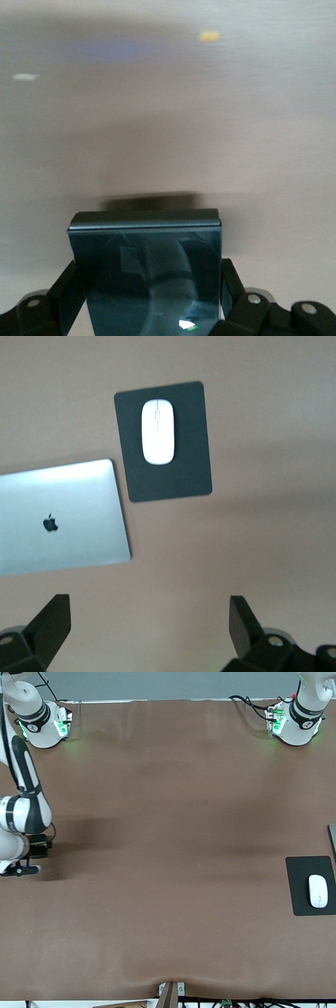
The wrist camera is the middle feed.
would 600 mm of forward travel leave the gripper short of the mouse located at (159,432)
no
